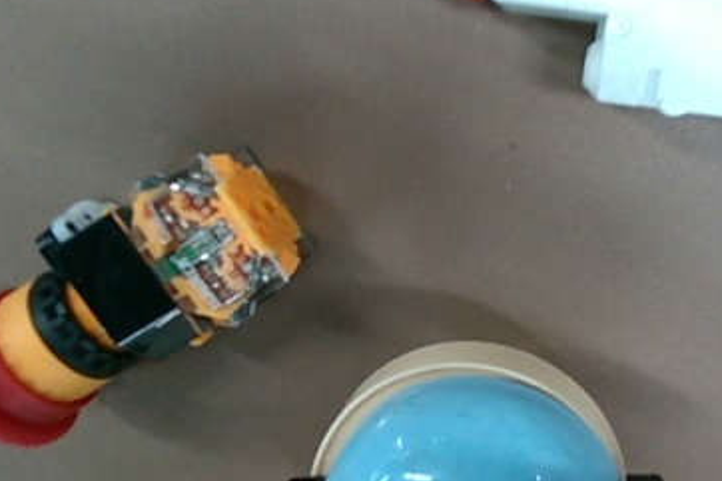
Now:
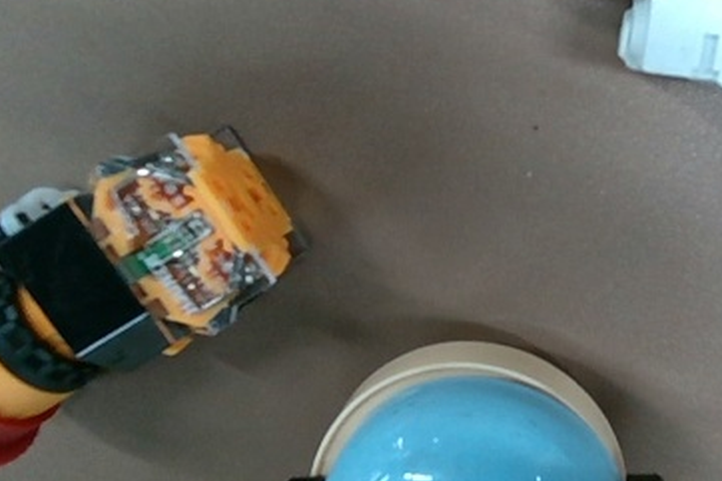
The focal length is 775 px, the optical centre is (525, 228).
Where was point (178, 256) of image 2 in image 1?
[205, 259]
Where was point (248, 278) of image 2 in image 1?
[264, 277]
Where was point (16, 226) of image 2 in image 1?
[67, 234]
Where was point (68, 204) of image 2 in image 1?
[111, 215]
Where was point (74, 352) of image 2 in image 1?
[115, 342]
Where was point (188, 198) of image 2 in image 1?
[213, 209]
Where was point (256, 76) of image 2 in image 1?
[270, 103]
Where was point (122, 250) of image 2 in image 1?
[157, 254]
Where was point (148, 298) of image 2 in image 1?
[179, 295]
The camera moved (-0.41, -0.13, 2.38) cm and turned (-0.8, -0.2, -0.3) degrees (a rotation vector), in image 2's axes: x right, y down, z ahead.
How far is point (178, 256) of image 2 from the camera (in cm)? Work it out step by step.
Same point in image 1: (205, 259)
Lens distortion: small
Corrected for the turn = (205, 259) rotated by (0.8, 0.2, 0.3) degrees = (208, 246)
Parallax in x = 208 - 178 = 30 px
Pixels from centre = 208 - 525 = -317 px
Depth = (focal length · move right - pixels from centre · move ahead) / parallax = (775 · (-0.41) - (-317) · 2.38) / 30 = (-317.75 - (-754.46)) / 30 = 436.71 / 30 = 14.6 cm
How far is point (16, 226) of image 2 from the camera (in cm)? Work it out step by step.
Same point in image 1: (67, 234)
Lens distortion: small
Corrected for the turn = (67, 234) rotated by (0.8, 0.2, 0.3) degrees = (71, 221)
Parallax in x = 71 - 16 = 55 px
Pixels from centre = 71 - 525 = -454 px
Depth = (focal length · move right - pixels from centre · move ahead) / parallax = (775 · (-0.41) - (-454) · 2.38) / 55 = (-317.75 - (-1080.52)) / 55 = 762.77 / 55 = 13.9 cm
